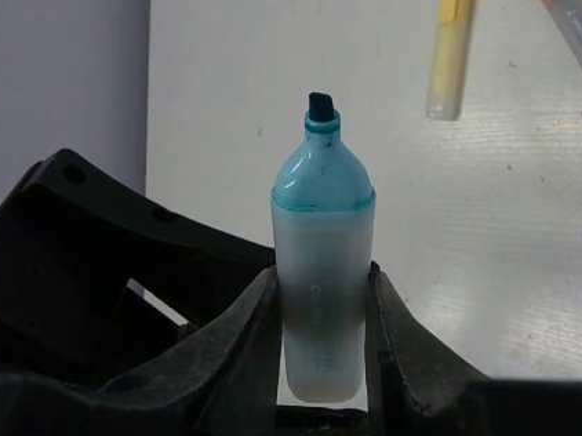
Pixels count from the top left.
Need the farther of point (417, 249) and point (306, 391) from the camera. point (417, 249)
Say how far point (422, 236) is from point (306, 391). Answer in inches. 12.0
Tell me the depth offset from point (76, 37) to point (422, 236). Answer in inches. -10.4
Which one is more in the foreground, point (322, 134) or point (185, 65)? point (322, 134)
